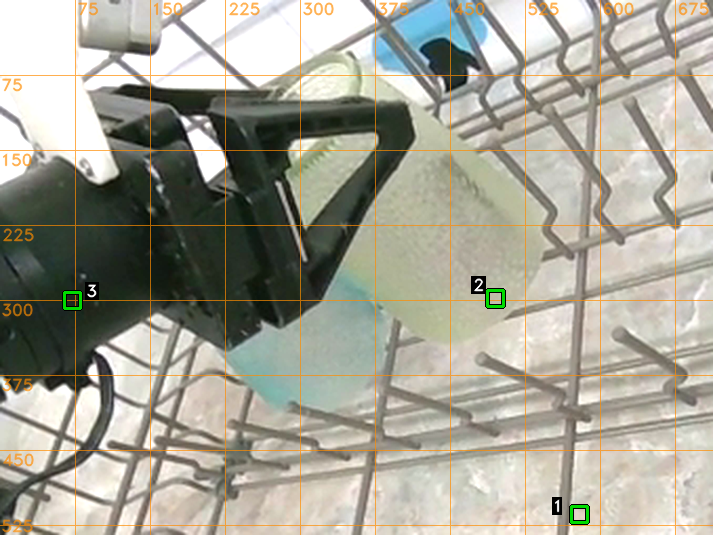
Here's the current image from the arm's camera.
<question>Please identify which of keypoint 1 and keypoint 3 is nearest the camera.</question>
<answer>keypoint 3</answer>
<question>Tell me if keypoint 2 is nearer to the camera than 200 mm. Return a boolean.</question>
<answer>false</answer>
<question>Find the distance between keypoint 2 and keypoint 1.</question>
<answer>approximately 99 mm</answer>
